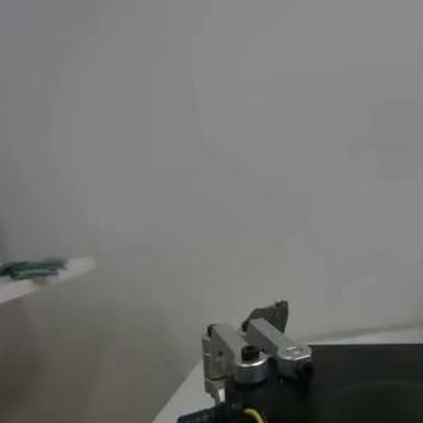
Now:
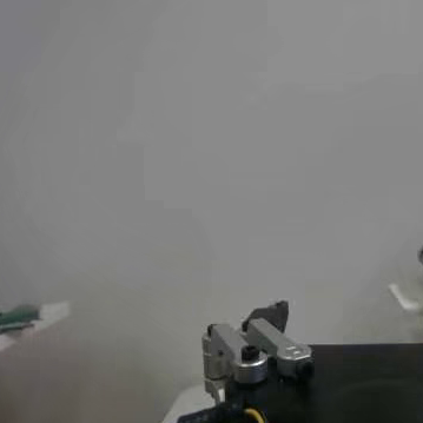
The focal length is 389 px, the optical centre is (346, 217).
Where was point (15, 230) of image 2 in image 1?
[48, 185]
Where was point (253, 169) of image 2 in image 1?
[283, 133]
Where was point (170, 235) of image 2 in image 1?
[196, 198]
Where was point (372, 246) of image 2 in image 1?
[403, 221]
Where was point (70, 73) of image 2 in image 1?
[105, 29]
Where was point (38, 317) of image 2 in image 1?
[63, 267]
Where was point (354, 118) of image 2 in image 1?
[390, 84]
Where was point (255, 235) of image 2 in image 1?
[281, 202]
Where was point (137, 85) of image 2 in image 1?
[170, 43]
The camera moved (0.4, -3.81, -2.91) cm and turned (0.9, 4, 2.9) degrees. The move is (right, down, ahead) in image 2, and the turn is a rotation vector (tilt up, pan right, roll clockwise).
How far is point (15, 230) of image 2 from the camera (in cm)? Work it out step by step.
Match in image 1: (48, 185)
Lens distortion: too large to triangulate
Depth by eye ~ 64.8 cm
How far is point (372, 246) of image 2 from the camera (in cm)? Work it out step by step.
Match in image 1: (403, 221)
Lens distortion: small
Without the rotation = (403, 221) rotated by (-0.9, -4, -2.9) degrees = (376, 225)
Shift in y = 225 - 246 = -21 px
Pixels from centre = 225 - 217 = 8 px
Depth = (focal length * move down - pixels from centre * move ahead) / shift = (389 * (-3.81) - 8 * (-2.91)) / (-21) = (-1482.09 - (-23.28)) / (-21) = -1458.81 / (-21) = 69.5 cm
